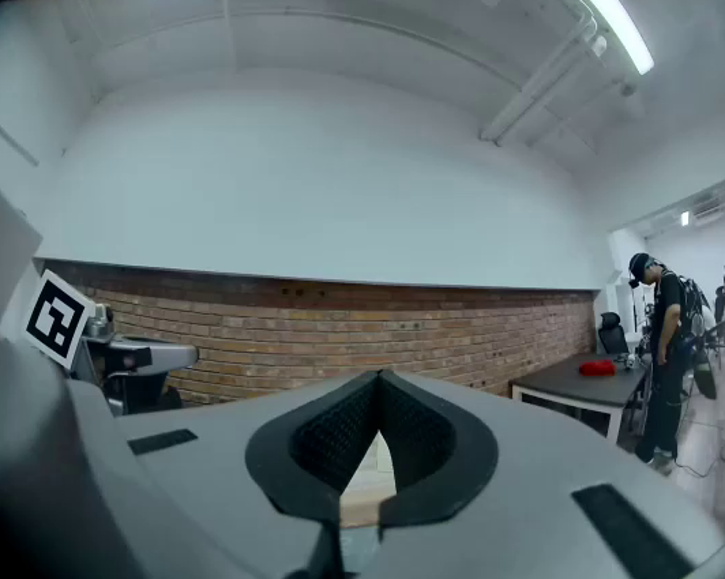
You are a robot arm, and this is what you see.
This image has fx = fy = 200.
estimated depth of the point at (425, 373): 114 cm.
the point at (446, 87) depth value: 121 cm.
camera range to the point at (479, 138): 136 cm.
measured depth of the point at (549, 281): 129 cm.
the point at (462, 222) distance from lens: 117 cm.
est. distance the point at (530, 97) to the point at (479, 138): 57 cm.
